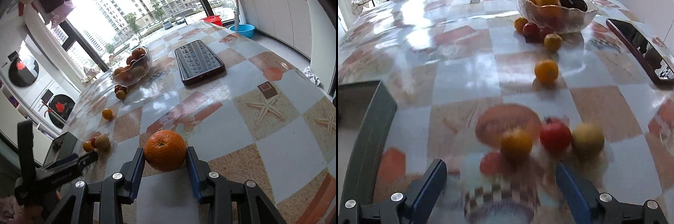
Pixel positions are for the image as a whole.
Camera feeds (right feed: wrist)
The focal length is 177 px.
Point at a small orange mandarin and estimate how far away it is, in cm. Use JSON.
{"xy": [546, 70], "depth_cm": 15.2}
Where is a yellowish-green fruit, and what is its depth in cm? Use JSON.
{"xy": [588, 139], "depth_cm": 11.1}
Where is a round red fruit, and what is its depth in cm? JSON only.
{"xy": [555, 135], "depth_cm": 11.6}
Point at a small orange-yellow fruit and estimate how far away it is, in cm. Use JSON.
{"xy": [516, 143], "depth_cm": 11.3}
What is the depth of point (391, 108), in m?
0.145
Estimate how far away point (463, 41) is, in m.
0.211
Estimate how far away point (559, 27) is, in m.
0.206
